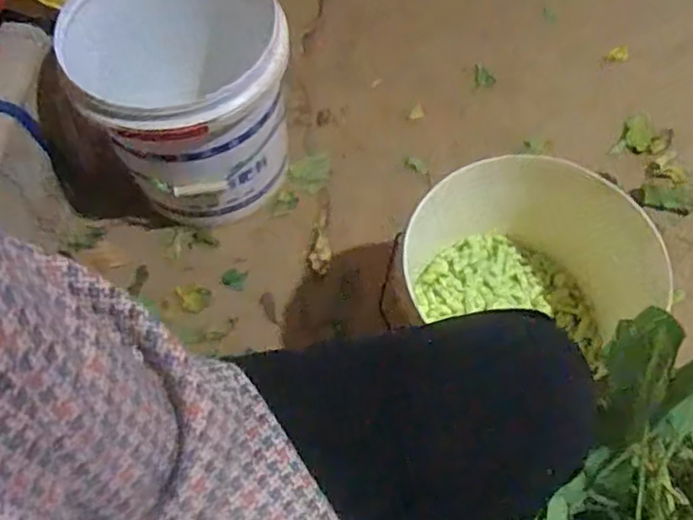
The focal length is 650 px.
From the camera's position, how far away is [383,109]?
0.99 meters

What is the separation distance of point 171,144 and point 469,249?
355mm

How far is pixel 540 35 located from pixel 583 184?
441 millimetres

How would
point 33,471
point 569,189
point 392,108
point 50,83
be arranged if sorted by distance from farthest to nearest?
point 392,108
point 50,83
point 569,189
point 33,471

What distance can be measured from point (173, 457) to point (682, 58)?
0.98 meters

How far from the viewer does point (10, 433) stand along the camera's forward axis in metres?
0.20

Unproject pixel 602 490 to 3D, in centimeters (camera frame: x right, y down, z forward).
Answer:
(21.5, 19.4, 53.5)

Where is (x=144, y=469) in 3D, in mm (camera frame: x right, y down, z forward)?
(-93, 96, 294)

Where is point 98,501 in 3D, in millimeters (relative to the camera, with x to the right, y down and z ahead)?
(-105, 103, 272)

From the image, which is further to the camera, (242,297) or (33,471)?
(242,297)

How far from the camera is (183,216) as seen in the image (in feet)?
2.86

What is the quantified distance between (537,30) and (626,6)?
145 millimetres

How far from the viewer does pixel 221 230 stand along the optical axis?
883mm

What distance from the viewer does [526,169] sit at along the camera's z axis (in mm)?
669

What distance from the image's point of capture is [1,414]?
0.625ft

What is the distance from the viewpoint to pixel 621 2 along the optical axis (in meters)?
1.03

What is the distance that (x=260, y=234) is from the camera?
888mm

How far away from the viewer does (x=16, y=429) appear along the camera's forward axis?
0.20m

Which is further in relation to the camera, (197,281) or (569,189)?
(197,281)

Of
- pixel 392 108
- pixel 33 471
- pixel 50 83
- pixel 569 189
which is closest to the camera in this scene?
pixel 33 471

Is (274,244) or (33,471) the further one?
(274,244)

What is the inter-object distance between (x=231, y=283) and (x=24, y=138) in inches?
11.89

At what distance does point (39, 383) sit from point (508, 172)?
1.758ft
